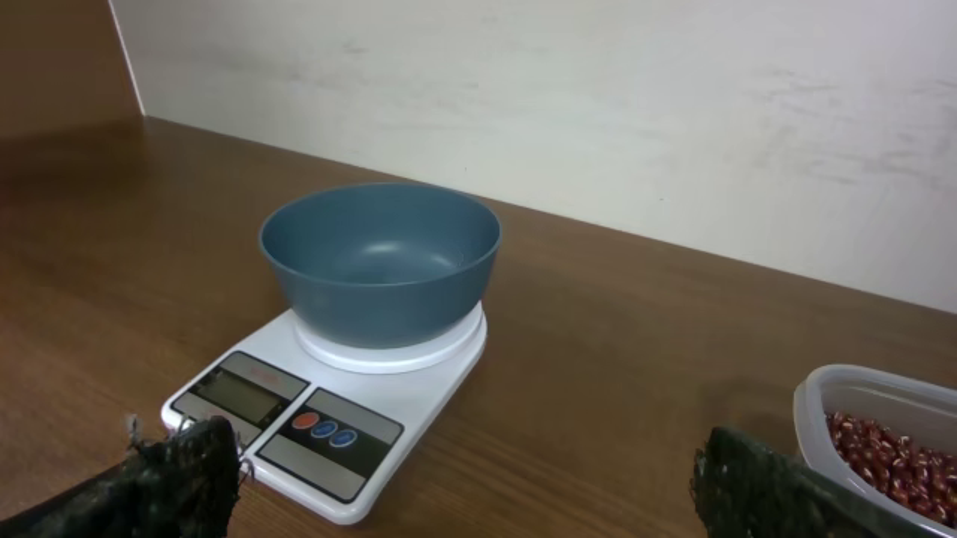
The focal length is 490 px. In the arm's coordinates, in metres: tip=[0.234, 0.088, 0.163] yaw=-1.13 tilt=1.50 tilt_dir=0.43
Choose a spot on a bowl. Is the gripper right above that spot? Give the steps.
Bowl: pixel (380, 248)
Spot straight below the gripper: below the image
Gap right in the image ≈ -0.076 m
Gap up in the image ≈ 0.313 m
Image right, in the arm's axes = (cos(yaw), sin(yaw)) = (cos(-1.13), sin(-1.13)) = (0.427, -0.904)
Image up, in the arm's axes = (-sin(yaw), cos(yaw)) = (0.904, 0.427)
Move = gap right × image right + gap up × image up = -0.076 × (0.427, -0.904) + 0.313 × (0.904, 0.427) = (0.251, 0.202) m
Goal = tip + move = (0.234, 0.088) + (0.251, 0.202) = (0.485, 0.290) m
Distance to move = √(0.251² + 0.202²) = 0.322 m
Lined up (within 0.02 m)? 0.322 ≥ 0.02, so no
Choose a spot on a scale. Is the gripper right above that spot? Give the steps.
Scale: pixel (331, 405)
Spot straight below the gripper: below the image
Gap right in the image ≈ -0.081 m
Gap up in the image ≈ 0.158 m
Image right, in the arm's axes = (cos(yaw), sin(yaw)) = (cos(-1.13), sin(-1.13)) = (0.427, -0.904)
Image up, in the arm's axes = (-sin(yaw), cos(yaw)) = (0.904, 0.427)
Move = gap right × image right + gap up × image up = -0.081 × (0.427, -0.904) + 0.158 × (0.904, 0.427) = (0.108, 0.141) m
Goal = tip + move = (0.234, 0.088) + (0.108, 0.141) = (0.342, 0.229) m
Distance to move = √(0.108² + 0.141²) = 0.178 m
Lined up (within 0.02 m)? 0.178 ≥ 0.02, so no
